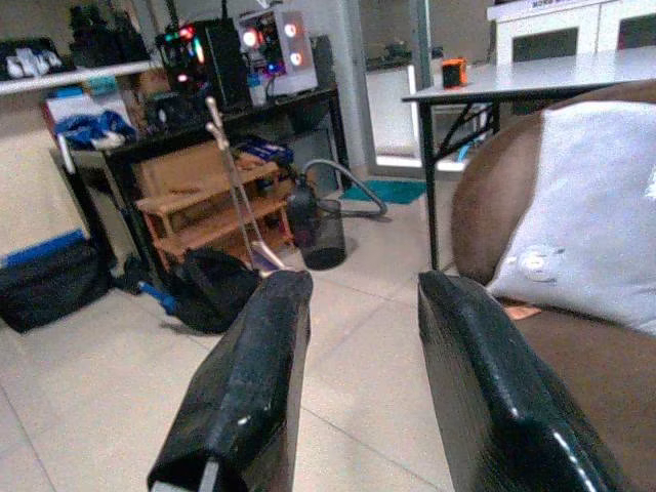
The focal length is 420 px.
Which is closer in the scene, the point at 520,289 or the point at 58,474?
the point at 520,289

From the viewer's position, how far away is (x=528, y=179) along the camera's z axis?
33.37 inches

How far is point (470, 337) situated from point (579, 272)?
74.5 centimetres

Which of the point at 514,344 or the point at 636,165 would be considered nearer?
the point at 514,344

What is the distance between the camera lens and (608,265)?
2.250 feet

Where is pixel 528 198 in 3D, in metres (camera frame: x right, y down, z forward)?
(0.390, -0.094, 0.835)

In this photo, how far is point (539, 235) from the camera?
764 millimetres

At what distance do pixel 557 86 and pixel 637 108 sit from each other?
1.157 feet

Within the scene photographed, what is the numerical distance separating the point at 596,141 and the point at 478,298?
0.827 meters

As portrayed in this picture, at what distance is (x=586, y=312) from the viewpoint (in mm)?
704

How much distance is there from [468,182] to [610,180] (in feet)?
0.840

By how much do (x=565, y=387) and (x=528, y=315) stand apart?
2.542 ft

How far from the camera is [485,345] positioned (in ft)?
0.220

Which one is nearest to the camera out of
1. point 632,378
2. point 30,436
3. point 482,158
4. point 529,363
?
point 529,363

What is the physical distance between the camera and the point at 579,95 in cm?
103.1

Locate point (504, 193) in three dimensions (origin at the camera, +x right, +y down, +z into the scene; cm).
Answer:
(35.0, -10.6, 85.1)

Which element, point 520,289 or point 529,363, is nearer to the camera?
point 529,363

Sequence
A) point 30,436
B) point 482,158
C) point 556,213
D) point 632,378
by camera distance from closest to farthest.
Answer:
point 632,378 < point 556,213 < point 482,158 < point 30,436

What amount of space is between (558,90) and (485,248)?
1.691 ft

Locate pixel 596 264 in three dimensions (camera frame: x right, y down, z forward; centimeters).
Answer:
(43.7, 3.3, 69.3)

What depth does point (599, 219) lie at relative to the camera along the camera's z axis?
2.318 feet

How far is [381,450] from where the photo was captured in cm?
99.2

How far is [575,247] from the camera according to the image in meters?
0.715
